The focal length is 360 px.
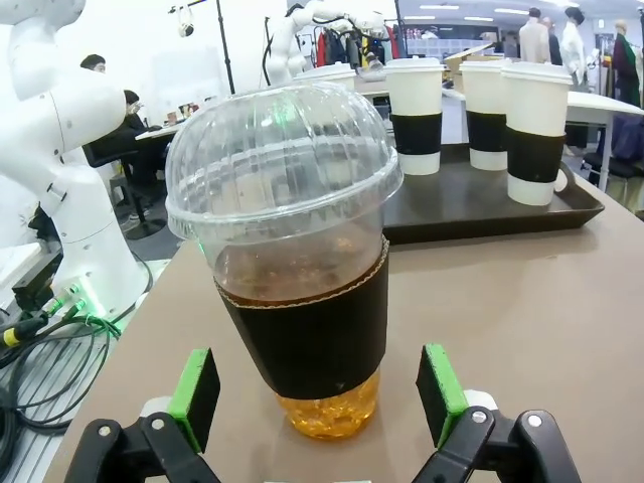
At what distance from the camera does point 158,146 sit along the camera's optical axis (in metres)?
2.74

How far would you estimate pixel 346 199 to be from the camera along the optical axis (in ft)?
0.35

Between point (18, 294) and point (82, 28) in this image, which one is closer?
point (18, 294)

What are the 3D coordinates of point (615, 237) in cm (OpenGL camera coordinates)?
(32.9, 1.4, -31.9)

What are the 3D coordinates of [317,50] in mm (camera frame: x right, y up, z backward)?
(-62, 2153, -3552)

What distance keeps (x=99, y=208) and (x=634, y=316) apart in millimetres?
685

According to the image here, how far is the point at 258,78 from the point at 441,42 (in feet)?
11.63

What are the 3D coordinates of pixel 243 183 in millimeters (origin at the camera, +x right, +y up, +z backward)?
(-24, 20, -105)

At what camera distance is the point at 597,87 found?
12.075ft

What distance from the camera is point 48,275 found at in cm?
63.6

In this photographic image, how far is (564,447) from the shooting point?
7.1cm

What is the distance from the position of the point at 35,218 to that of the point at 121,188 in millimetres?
1245

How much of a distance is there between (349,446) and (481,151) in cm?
47.1

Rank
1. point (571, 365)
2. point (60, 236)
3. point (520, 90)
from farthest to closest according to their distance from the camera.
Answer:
point (60, 236) > point (520, 90) > point (571, 365)

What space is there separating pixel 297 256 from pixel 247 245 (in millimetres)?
16

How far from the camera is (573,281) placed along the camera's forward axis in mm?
274

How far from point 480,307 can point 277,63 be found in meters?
2.04

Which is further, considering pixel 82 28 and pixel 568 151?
pixel 568 151

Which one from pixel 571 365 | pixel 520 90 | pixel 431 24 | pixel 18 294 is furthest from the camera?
pixel 431 24

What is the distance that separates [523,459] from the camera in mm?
78

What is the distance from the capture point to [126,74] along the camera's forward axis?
2421 millimetres

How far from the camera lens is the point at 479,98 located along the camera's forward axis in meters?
0.46

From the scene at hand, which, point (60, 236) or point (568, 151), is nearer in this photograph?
point (60, 236)
